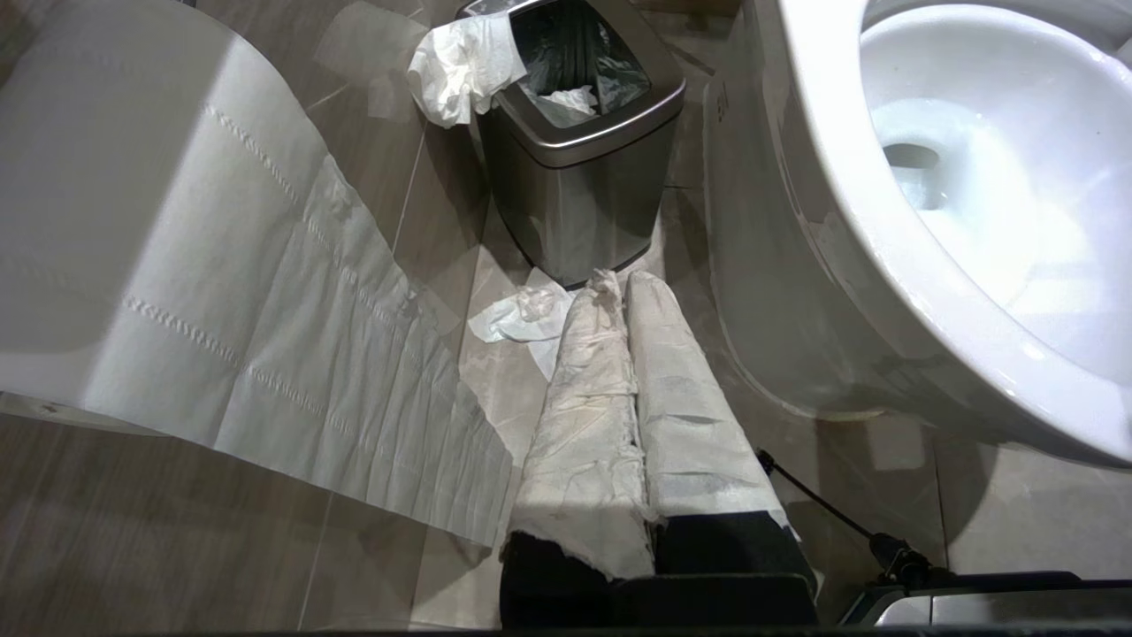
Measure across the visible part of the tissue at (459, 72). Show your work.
Actual size ≈ 10.6 cm
Opposite edges: (409, 88), (518, 54)
Size in the image = √((518 - 409)² + (88 - 54)²) = 114 px
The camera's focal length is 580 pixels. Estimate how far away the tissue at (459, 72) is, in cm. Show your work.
Distance from the camera = focal length × actual size / size in the image = 580 × 10.6 / 114 = 53.9 cm
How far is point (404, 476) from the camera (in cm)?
30.7
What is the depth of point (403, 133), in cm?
52.2
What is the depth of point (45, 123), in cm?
12.7
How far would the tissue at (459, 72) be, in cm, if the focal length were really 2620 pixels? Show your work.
Distance from the camera = focal length × actual size / size in the image = 2620 × 10.6 / 114 = 243.6 cm
